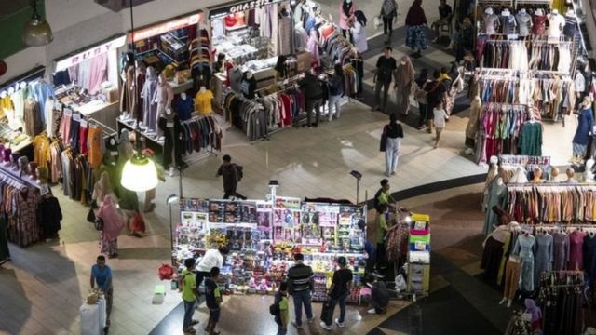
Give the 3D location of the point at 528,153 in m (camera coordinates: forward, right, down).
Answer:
(24.52, 4.67, -0.29)

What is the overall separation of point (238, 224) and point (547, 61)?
10.2 metres

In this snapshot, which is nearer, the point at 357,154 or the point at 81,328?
the point at 81,328

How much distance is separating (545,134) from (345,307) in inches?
341

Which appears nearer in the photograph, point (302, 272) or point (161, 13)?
point (302, 272)

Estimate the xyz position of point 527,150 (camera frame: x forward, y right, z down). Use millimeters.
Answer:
(24469, 4638, -348)

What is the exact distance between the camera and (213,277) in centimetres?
1927

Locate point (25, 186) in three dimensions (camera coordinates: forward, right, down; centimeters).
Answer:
(2188, -492, 34)

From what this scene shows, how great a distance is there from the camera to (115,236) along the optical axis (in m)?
21.7

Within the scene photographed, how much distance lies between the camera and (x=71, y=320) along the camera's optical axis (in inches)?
794

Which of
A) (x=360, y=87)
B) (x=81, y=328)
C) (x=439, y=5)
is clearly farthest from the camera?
(x=439, y=5)

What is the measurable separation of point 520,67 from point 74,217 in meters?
10.9

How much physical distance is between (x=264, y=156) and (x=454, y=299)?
249 inches

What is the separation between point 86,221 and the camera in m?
23.1

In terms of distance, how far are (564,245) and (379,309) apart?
10.9 feet

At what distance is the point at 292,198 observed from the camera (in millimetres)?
20844

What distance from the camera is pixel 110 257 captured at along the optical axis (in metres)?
21.9

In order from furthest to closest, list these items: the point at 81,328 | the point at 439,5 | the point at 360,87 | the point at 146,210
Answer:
the point at 439,5 > the point at 360,87 > the point at 146,210 > the point at 81,328

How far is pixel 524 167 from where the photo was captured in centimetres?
2258

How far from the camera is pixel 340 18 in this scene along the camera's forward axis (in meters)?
31.2

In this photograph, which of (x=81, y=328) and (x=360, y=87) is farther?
(x=360, y=87)

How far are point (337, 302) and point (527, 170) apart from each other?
4.92 m

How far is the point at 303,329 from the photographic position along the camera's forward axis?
20.1 m
